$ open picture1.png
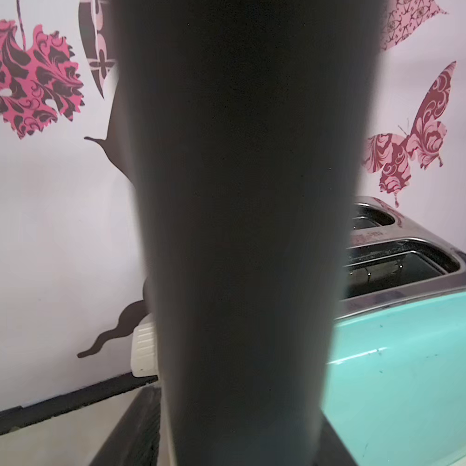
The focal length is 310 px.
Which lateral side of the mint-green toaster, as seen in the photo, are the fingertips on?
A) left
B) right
A
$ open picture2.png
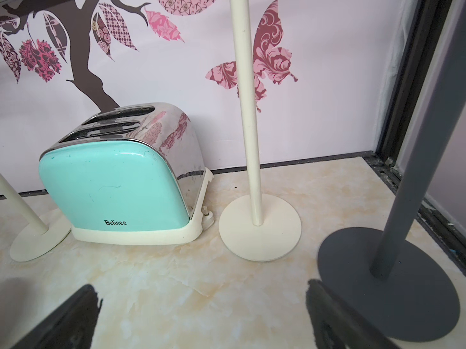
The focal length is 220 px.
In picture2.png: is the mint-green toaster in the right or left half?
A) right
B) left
B
